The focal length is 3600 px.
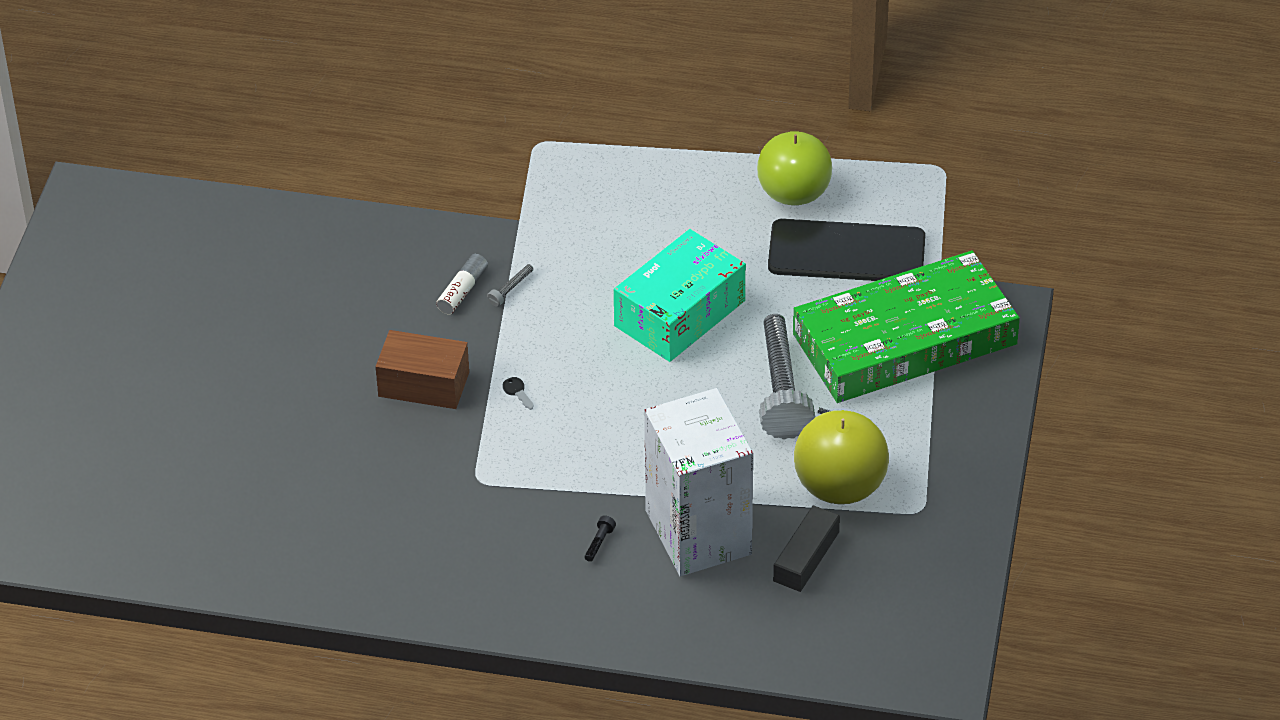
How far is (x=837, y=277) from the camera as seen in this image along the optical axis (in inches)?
128.87

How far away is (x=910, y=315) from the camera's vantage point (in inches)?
125.74

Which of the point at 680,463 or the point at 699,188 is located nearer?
the point at 680,463

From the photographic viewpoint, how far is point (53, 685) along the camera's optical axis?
4159 millimetres

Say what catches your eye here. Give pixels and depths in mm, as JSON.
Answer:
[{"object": "bolt", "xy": [784, 400], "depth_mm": 3110}, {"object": "phone", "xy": [844, 249], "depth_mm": 3291}]

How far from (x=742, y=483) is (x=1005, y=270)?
168.1 cm

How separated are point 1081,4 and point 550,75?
741 millimetres

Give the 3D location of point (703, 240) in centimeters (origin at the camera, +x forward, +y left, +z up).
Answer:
(324.2, -5.7, 10.8)

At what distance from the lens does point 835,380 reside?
3.154 metres

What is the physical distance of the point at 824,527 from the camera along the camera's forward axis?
9.981 ft

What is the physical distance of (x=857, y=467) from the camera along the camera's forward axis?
9.971 ft

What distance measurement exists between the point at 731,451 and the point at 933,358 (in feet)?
0.981

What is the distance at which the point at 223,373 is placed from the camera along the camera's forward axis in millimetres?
3206

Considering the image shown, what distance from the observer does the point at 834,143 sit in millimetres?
4768

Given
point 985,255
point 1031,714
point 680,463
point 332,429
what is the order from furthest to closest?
point 985,255 → point 1031,714 → point 332,429 → point 680,463

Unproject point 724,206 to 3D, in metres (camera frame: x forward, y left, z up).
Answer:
(3.343, -0.078, 0.143)

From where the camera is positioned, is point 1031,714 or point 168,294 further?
point 1031,714

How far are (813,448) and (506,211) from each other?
169.2cm
